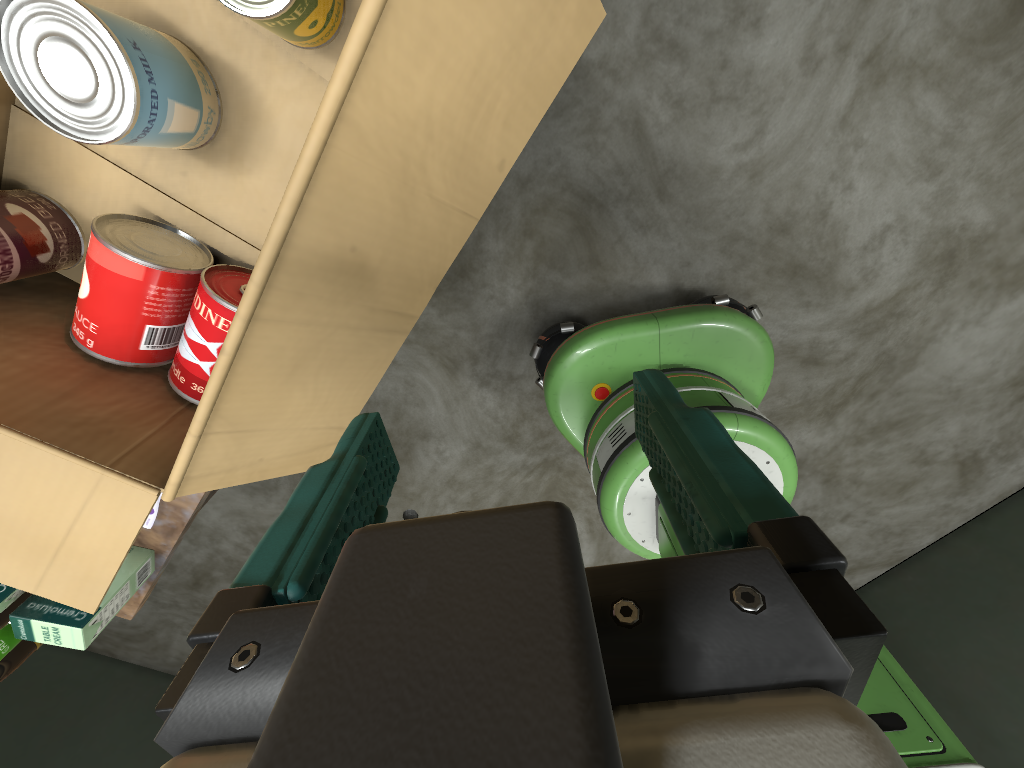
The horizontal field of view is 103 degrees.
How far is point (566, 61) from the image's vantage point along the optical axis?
238 mm

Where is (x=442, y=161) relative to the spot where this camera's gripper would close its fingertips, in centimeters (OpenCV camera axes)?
(-3.9, -14.2, 7.5)

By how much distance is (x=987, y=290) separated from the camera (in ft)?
3.697

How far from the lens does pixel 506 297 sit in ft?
3.671

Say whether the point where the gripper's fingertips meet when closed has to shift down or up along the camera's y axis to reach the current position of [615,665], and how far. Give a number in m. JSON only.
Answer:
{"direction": "down", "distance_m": 0.023}

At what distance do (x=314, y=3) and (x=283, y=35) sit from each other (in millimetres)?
34

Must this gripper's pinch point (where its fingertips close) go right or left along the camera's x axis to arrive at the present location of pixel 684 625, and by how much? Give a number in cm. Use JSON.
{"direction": "right", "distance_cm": 2.6}

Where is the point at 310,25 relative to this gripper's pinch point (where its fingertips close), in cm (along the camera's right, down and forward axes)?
(-12.7, -24.3, 10.2)

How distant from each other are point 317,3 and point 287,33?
0.091ft

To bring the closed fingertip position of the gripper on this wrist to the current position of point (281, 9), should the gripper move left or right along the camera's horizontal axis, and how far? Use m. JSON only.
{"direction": "left", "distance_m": 0.129}

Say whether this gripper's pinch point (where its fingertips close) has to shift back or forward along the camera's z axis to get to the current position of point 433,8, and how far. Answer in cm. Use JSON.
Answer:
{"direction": "forward", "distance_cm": 1.9}

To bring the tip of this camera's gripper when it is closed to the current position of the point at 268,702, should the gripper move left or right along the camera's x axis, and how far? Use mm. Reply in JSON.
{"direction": "left", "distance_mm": 34}

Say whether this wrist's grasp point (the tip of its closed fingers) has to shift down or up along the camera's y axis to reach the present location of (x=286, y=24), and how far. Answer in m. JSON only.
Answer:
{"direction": "up", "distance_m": 0.232}

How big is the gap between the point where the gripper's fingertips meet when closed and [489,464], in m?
1.259

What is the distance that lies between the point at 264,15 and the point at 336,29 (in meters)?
0.068

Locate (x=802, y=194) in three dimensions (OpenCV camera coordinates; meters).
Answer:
(0.718, -0.468, 1.008)

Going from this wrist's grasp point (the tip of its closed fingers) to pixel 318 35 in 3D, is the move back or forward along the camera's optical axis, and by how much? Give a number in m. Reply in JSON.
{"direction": "forward", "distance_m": 0.118}

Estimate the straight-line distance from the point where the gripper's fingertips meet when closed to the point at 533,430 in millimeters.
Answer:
1177

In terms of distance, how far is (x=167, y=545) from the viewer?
536mm

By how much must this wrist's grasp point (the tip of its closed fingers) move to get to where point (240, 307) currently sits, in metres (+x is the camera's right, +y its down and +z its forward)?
(-0.144, -0.056, 0.060)
